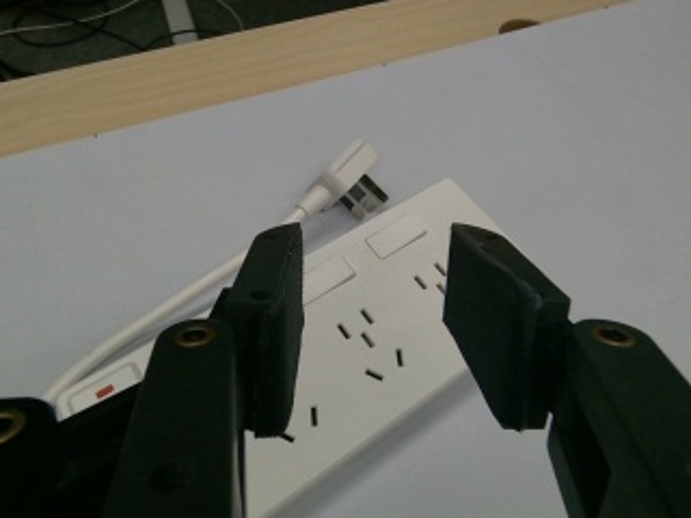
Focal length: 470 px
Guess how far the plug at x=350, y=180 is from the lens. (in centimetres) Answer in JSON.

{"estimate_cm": 24.2}

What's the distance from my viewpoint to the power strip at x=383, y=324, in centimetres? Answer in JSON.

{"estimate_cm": 21.0}

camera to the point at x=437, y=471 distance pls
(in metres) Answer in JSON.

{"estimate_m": 0.203}

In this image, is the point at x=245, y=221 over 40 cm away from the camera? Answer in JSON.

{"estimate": false}

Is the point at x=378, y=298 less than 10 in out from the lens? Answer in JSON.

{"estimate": true}

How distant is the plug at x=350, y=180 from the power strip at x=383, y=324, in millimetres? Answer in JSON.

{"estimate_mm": 78}

